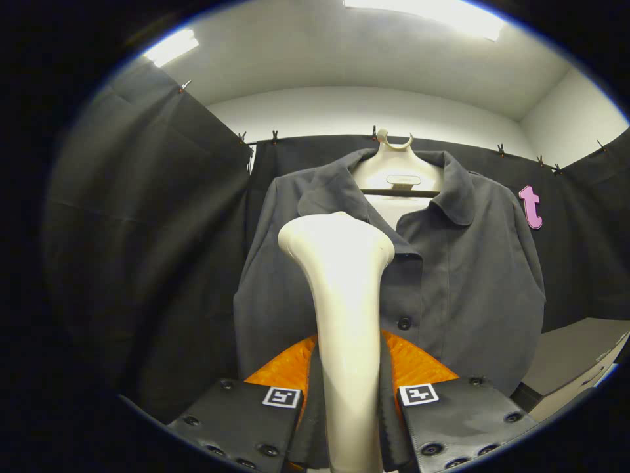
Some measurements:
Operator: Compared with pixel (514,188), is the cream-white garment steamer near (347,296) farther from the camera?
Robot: Nope
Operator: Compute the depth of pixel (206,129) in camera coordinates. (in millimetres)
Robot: 873 mm
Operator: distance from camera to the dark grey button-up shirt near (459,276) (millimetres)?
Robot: 220 mm
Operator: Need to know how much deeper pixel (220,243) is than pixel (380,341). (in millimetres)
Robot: 842 mm
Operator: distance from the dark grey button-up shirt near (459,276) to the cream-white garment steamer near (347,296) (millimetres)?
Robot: 191 mm
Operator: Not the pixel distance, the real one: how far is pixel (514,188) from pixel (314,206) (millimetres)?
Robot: 1317 mm
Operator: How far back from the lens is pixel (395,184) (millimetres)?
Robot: 297 mm
